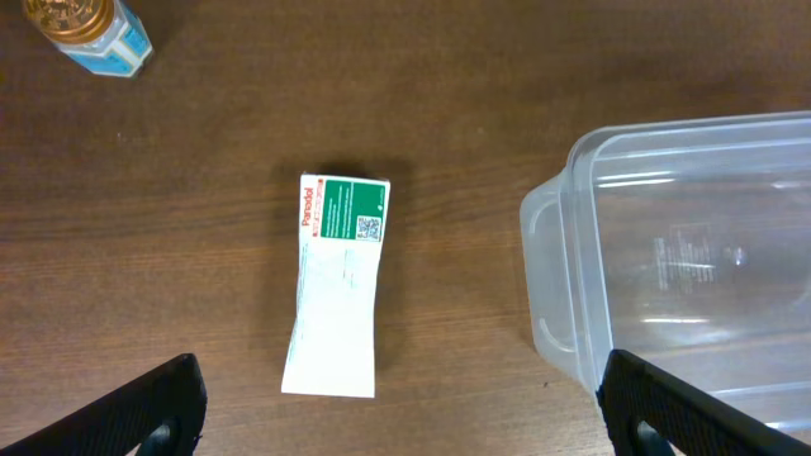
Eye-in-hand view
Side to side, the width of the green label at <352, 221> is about 33 mm.
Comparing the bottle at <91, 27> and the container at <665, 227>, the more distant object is the container.
